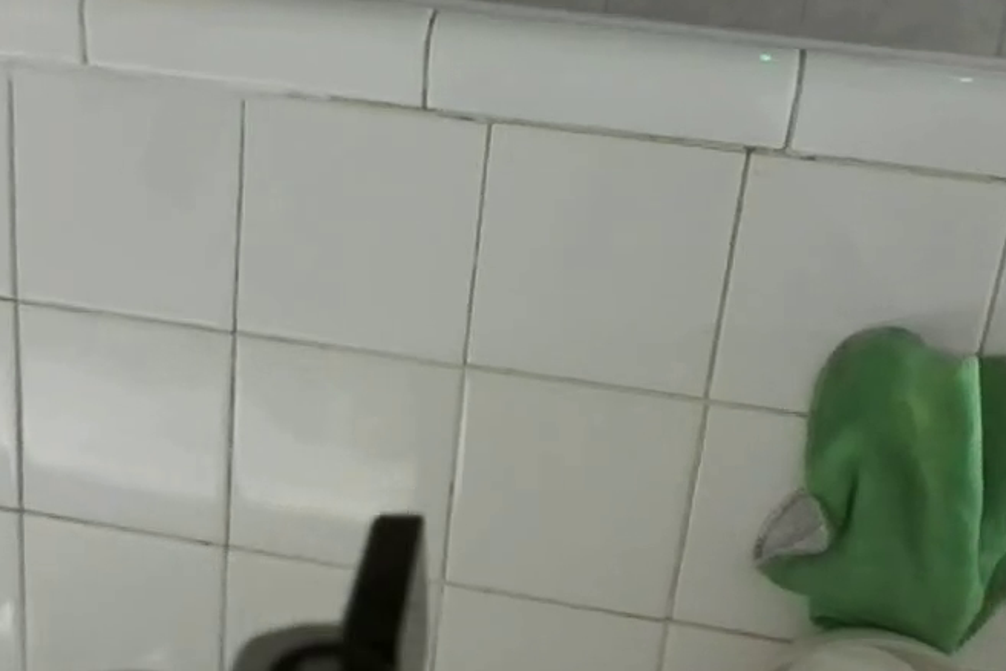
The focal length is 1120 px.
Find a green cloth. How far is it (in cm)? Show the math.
Location: (966, 446)
Edge pixels: (899, 631), (1001, 356)
Span in pixels = √((1001 − 899)² + (631 − 356)²) = 293 px
Physical span ≈ 12.7 cm
Depth = focal length × physical span ÷ span in pixels = 1120 × 12.7 ÷ 293 = 48.5 cm
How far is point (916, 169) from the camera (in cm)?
46.7
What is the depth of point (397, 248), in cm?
51.0
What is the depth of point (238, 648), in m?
0.58
